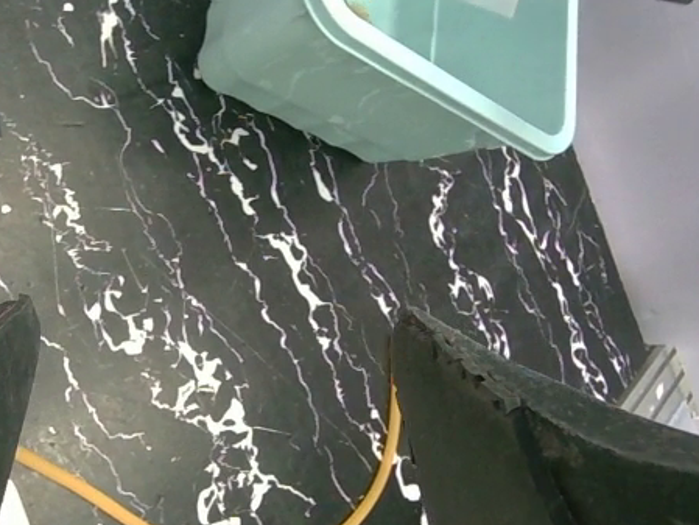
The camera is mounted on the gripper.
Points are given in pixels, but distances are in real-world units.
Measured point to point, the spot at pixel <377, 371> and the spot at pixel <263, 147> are 18.3 centimeters apart.
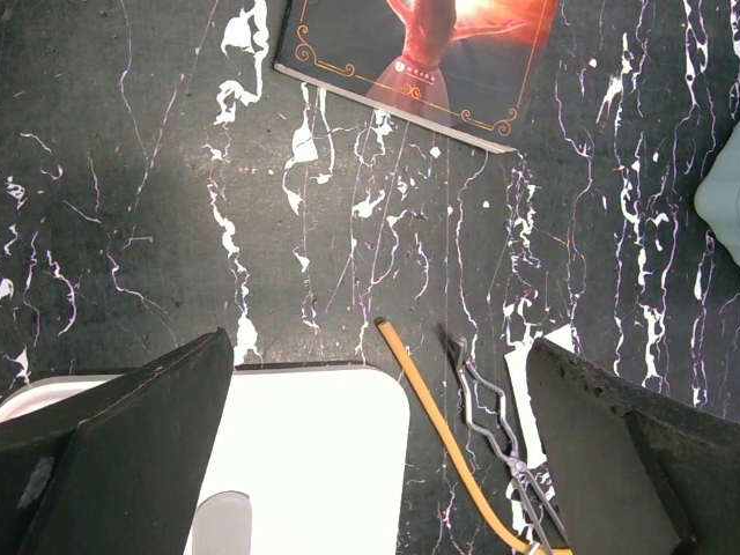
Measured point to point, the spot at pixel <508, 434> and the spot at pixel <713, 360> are 22.7 centimeters apart.
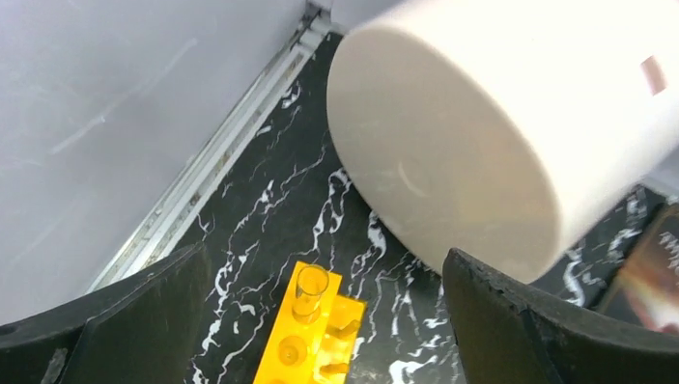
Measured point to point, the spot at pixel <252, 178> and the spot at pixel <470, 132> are 26.9 centimeters apart.
